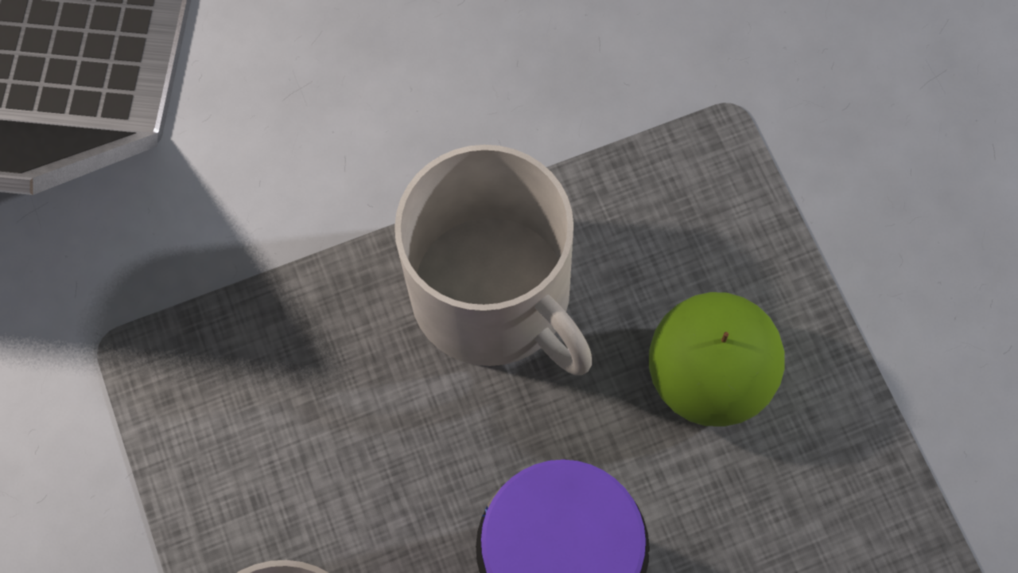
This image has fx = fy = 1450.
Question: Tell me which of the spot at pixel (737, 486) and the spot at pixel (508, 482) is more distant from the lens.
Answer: The spot at pixel (737, 486), by depth.

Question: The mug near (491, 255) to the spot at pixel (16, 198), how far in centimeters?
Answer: My estimate is 27.9 cm.

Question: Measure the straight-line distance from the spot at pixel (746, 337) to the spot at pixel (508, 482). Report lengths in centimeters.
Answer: About 16.3 cm apart.

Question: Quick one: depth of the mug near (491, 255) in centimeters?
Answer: I'd estimate 82.2 cm.

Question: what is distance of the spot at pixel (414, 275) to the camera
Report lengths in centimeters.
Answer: Somewhere near 72.2 cm.

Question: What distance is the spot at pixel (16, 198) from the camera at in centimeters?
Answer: It's 84.5 cm away.

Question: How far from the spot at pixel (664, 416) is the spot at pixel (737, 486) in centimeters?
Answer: About 5.4 cm apart.

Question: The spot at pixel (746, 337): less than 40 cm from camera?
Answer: No.

